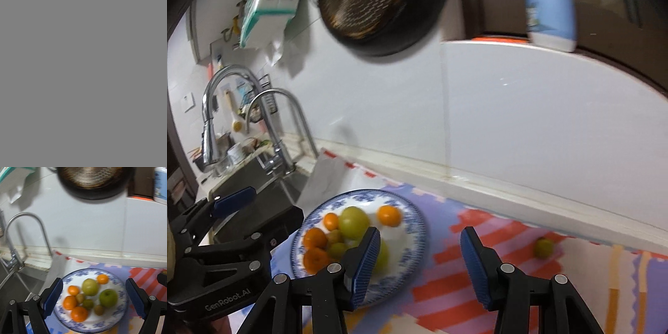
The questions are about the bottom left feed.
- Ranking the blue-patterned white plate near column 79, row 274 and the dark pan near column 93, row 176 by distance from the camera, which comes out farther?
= blue-patterned white plate
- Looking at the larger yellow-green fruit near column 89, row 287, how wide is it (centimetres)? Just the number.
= 4.7
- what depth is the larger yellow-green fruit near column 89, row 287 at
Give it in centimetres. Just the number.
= 23.5
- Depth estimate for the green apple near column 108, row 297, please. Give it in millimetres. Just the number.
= 200
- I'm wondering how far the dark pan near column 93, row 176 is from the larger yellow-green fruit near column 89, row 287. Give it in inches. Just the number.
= 11.1
